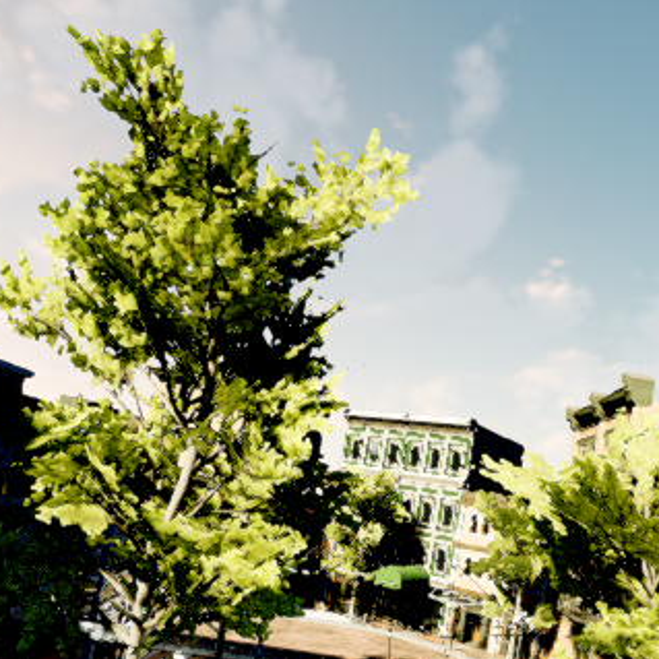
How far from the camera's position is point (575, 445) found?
36.9m

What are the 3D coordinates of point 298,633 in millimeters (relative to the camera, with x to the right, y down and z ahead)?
(-1890, 17609, 36463)

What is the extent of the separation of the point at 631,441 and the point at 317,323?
28.5ft

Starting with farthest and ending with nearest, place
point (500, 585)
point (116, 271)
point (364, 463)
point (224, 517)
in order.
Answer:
point (364, 463), point (500, 585), point (224, 517), point (116, 271)

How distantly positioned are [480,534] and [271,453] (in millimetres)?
19575

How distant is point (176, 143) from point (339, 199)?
14.0 ft

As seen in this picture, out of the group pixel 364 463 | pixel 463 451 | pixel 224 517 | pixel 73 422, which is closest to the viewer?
pixel 73 422

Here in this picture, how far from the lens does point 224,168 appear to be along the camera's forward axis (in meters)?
14.6

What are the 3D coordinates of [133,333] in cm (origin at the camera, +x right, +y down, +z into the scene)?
(-421, 25, 1565)

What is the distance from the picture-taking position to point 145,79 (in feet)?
48.9

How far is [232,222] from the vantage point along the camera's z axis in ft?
47.2

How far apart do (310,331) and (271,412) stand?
8.03 feet

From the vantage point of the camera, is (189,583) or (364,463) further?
(364,463)

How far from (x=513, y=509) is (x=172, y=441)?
21290 millimetres

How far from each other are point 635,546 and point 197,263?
1089 centimetres

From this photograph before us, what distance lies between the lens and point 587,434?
35.5m

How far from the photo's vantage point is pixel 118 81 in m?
14.6

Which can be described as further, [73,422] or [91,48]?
[91,48]

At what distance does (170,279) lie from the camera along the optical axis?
14932mm

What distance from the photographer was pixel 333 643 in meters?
34.9

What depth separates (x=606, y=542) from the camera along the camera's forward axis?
13630mm

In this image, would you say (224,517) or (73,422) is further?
(224,517)

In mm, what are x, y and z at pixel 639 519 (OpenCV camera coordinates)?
(6506, 3954, 12678)
